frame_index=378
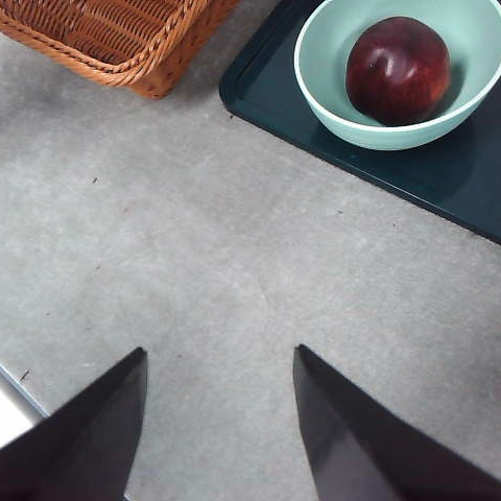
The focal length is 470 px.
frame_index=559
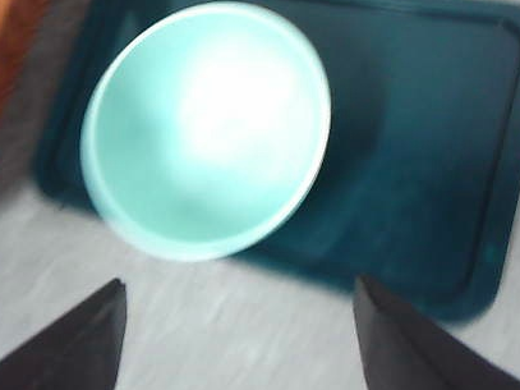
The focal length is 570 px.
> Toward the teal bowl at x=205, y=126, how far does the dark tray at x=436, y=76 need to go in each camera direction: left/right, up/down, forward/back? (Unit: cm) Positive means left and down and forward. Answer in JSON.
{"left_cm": 12.0, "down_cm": 2.5, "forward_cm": 2.8}
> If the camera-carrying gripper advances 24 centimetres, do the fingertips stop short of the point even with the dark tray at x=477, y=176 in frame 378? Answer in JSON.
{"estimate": false}
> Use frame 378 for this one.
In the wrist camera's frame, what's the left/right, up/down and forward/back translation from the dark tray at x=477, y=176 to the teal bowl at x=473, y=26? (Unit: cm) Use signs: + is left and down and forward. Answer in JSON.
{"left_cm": 0.7, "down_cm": -9.1, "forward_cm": -0.8}
